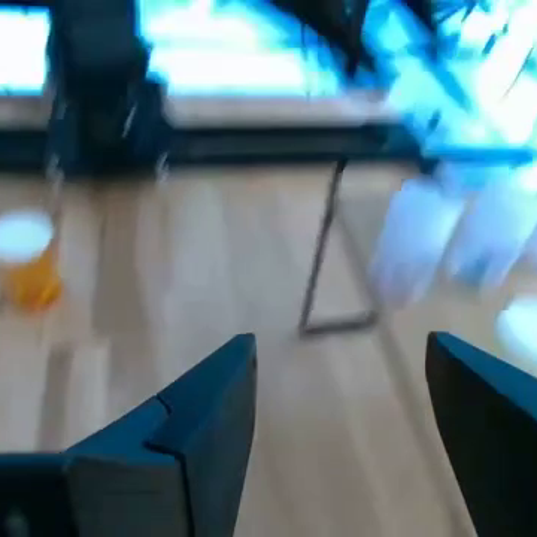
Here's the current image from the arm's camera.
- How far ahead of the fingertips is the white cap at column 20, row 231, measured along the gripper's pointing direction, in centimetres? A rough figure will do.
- 26 centimetres.
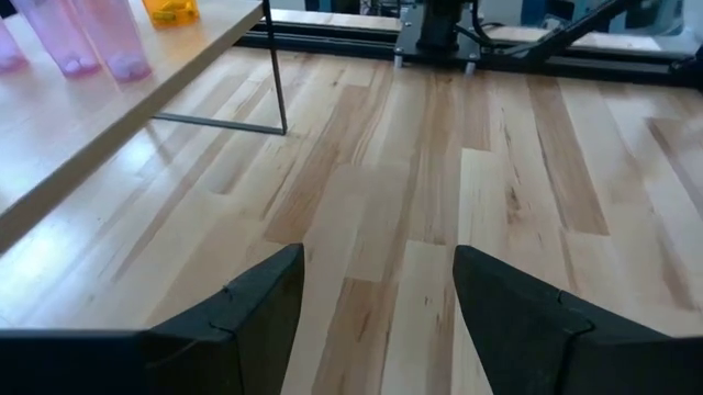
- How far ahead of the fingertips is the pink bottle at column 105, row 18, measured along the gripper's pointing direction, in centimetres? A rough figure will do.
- 13 centimetres.
